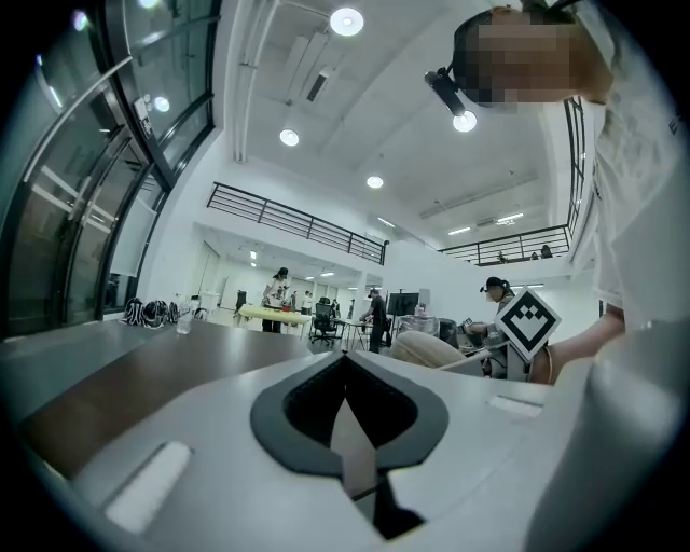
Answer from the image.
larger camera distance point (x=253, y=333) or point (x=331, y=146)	point (x=331, y=146)
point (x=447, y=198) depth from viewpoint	5.8 metres
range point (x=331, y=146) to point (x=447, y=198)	5.0 metres
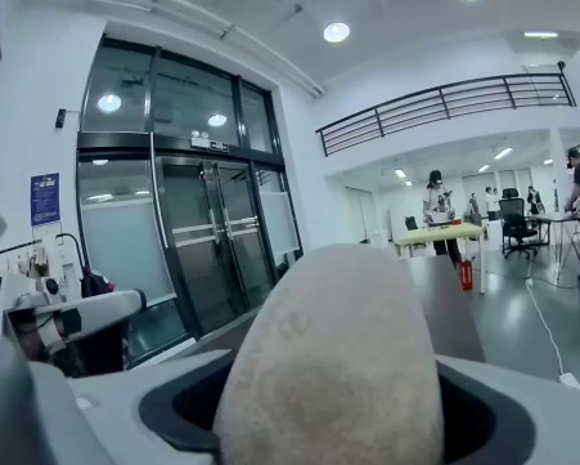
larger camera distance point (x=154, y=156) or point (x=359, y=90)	point (x=359, y=90)
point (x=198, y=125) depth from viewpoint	2.9 metres
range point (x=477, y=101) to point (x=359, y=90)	2.7 metres
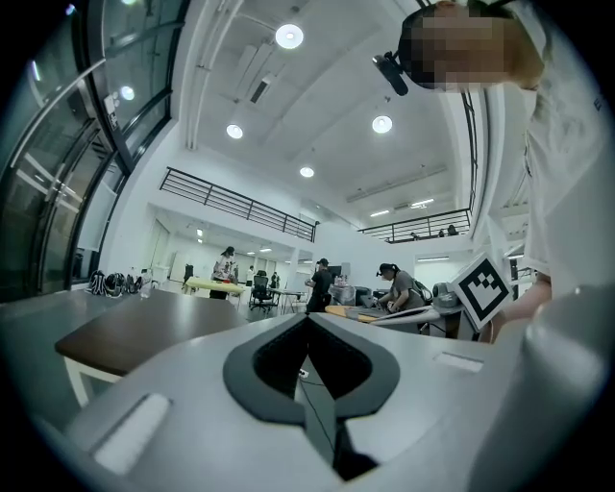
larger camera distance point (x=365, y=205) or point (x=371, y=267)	point (x=365, y=205)
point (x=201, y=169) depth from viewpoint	3.9 metres
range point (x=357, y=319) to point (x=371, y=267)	3.0 metres
